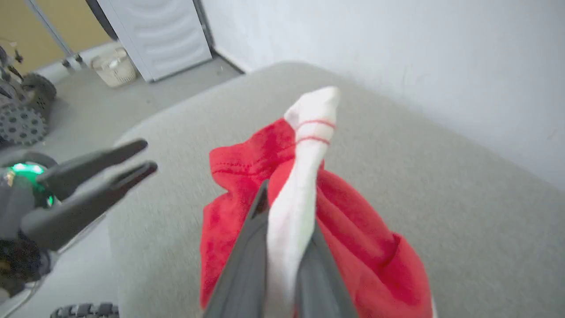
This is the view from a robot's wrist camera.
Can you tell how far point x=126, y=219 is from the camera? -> 29.1 cm
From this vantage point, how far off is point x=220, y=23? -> 123.2 cm
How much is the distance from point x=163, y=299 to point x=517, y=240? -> 35.8 cm
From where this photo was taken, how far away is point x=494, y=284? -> 17.7 cm
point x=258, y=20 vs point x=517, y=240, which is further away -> Point x=258, y=20
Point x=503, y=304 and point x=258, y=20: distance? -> 100.5 cm
